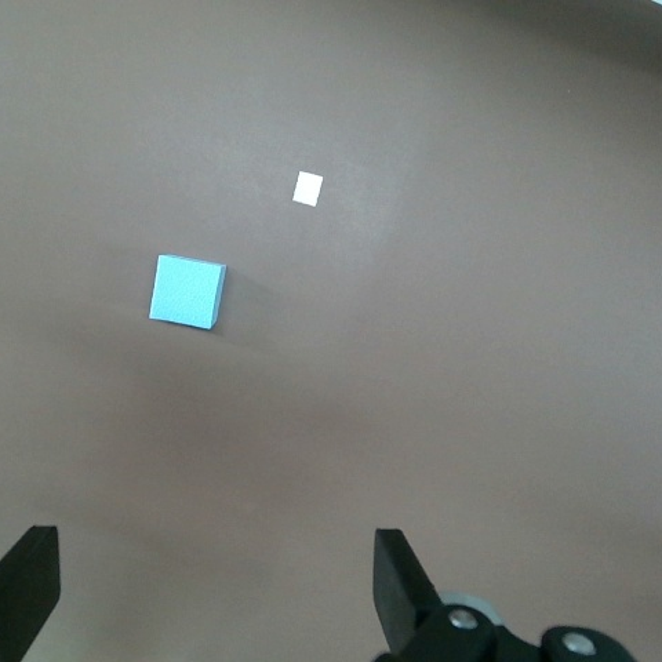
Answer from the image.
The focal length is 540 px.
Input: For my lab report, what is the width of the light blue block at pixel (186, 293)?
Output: Close to 6.4 centimetres.
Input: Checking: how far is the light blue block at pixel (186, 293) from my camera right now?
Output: Around 49.9 centimetres.
